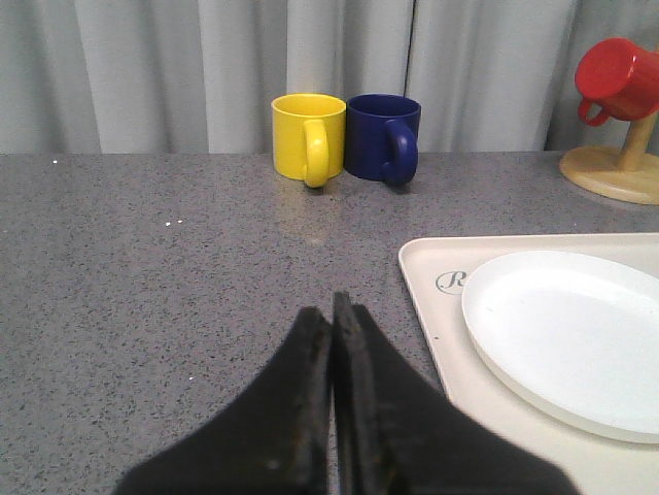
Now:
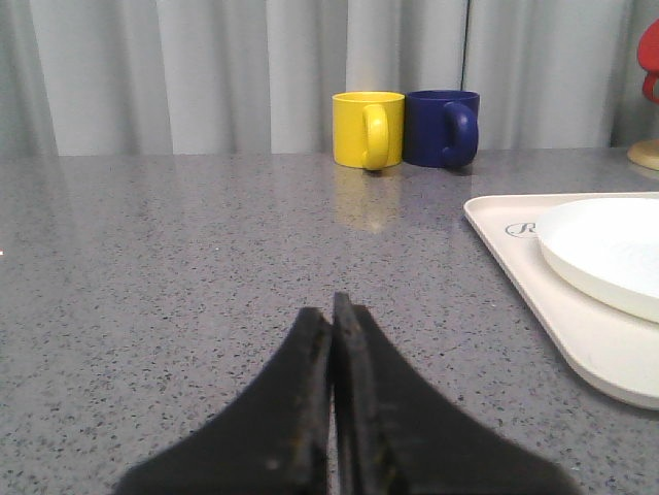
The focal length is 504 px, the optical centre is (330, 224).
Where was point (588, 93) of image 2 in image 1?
[528, 98]
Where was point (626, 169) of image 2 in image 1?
[556, 186]
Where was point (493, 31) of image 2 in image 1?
[438, 35]
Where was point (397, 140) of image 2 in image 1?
[338, 151]
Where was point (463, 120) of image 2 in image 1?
[403, 141]
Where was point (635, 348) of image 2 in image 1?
[537, 453]
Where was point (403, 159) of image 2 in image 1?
[344, 168]
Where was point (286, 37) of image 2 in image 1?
[221, 34]
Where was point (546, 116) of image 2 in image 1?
[486, 119]
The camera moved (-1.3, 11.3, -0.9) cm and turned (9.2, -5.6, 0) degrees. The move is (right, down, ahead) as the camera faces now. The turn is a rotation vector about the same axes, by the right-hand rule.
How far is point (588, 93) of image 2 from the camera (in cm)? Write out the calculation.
In image 1: (528, 98)
Lens distortion: small
With the camera's turn undone = (528, 98) rotated by (-9.2, 5.6, 0) degrees = (581, 178)
Disparity in y = 178 - 93 = 85 px
Pixels from centre = 178 - 224 = -46 px
Depth = (focal length · move down - pixels from centre · move ahead) / disparity = (504 · 11.3 - (-46) · (-0.9)) / 85 = (5695.2 - 41.4) / 85 = 5653.8 / 85 = 66.5 cm
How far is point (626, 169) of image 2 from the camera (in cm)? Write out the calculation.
In image 1: (556, 186)
Lens distortion: small
With the camera's turn undone = (556, 186) rotated by (-9.2, 5.6, 0) degrees = (618, 267)
Disparity in y = 267 - 169 = 98 px
Pixels from centre = 267 - 224 = 43 px
Depth = (focal length · move down - pixels from centre · move ahead) / disparity = (504 · 11.3 - 43 · (-0.9)) / 98 = (5695.2 - (-38.7)) / 98 = 5733.9 / 98 = 58.5 cm
